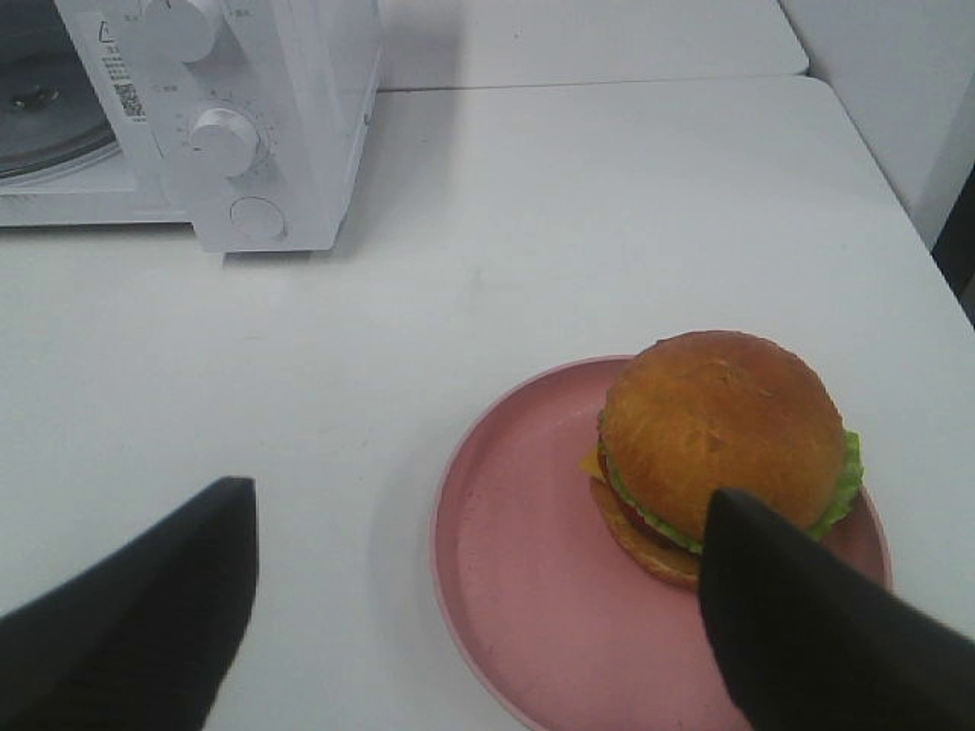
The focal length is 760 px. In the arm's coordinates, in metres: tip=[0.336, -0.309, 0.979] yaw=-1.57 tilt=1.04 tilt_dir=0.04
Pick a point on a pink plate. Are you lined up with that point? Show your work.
Pink plate: pixel (518, 609)
Spot straight below the gripper: below the picture
Gap right in the picture: about 0.007 m
Gap up in the picture: about 0.070 m
Picture right, in the arm's axes = (cos(yaw), sin(yaw)) = (cos(-1.57), sin(-1.57)) = (0.001, -1.000)
Picture up, in the arm's axes = (-sin(yaw), cos(yaw)) = (1.000, 0.001)
Move = gap right * picture right + gap up * picture up = 0.007 * (0.001, -1.000) + 0.070 * (1.000, 0.001) = (0.070, -0.007) m
Goal = tip + move = (0.336, -0.309) + (0.070, -0.007) = (0.406, -0.316) m
Length of the move = sqrt(0.070^2 + (-0.007)^2) = 0.070 m
Lined up (within 0.02 m)? 0.070 >= 0.02, so no
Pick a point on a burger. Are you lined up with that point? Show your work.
Burger: pixel (719, 457)
Spot straight below the gripper: below the picture
Gap right in the picture: about 0.085 m
Gap up in the picture: about 0.097 m
Picture right, in the arm's axes = (cos(yaw), sin(yaw)) = (cos(-1.57), sin(-1.57)) = (0.001, -1.000)
Picture up, in the arm's axes = (-sin(yaw), cos(yaw)) = (1.000, 0.001)
Move = gap right * picture right + gap up * picture up = 0.085 * (0.001, -1.000) + 0.097 * (1.000, 0.001) = (0.097, -0.085) m
Goal = tip + move = (0.336, -0.309) + (0.097, -0.085) = (0.433, -0.394) m
Length of the move = sqrt(0.097^2 + (-0.085)^2) = 0.129 m
Lined up (within 0.02 m)? 0.129 >= 0.02, so no
